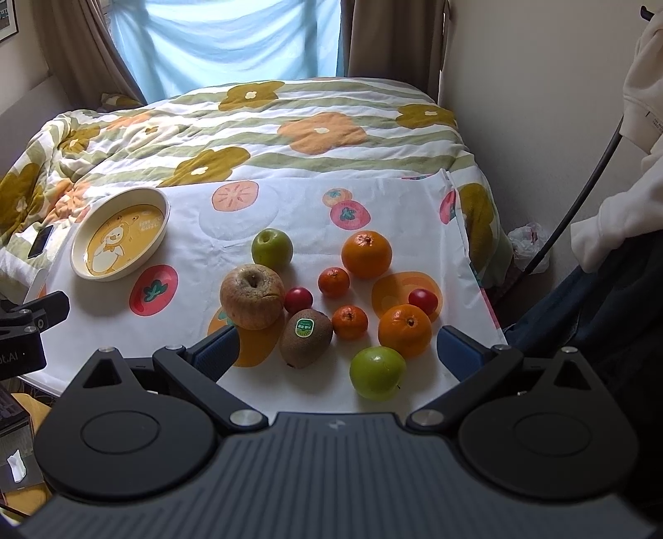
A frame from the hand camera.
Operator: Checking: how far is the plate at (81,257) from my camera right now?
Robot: Around 385 millimeters.
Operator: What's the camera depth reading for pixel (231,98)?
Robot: Around 1174 millimeters.
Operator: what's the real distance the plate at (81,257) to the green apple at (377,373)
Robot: Around 485 millimeters.
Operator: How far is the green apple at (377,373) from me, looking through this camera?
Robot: Around 267 millimeters.
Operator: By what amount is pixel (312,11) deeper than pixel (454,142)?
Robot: Around 354 millimeters.
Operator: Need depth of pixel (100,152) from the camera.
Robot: Around 958 millimeters.
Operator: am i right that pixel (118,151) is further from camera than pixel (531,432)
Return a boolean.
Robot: True
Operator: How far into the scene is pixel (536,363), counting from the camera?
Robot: Around 75 millimeters.
